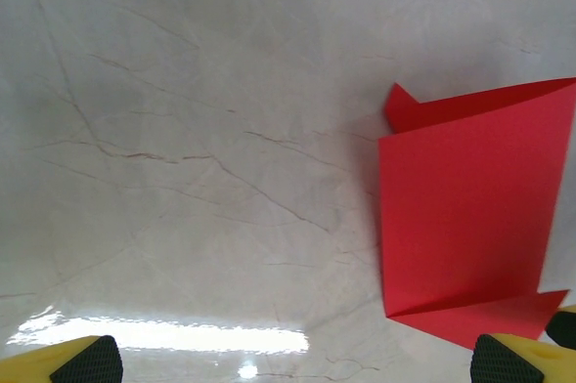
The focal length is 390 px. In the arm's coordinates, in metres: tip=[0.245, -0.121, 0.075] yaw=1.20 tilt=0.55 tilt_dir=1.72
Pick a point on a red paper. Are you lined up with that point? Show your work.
Red paper: at (471, 164)
Going straight down, the gripper lands at: (218, 275)
Offset right in the picture ≈ 0.095 m
Offset up in the picture ≈ 0.040 m
Picture right, in the arm's axes = (cos(yaw), sin(yaw)) = (cos(1.20), sin(1.20)) = (0.362, 0.932)
Picture up, in the arm's axes = (-sin(yaw), cos(yaw)) = (-0.932, 0.362)
Move = offset right × picture right + offset up × picture up = 0.095 × (0.362, 0.932) + 0.040 × (-0.932, 0.362) = (-0.003, 0.103) m
New position = tip + move = (0.245, -0.121) + (-0.003, 0.103) = (0.242, -0.018) m
Length of the move = √((-0.003)² + 0.103²) = 0.103 m
Lined up (within 0.02 m)? 0.103 ≥ 0.02, so no
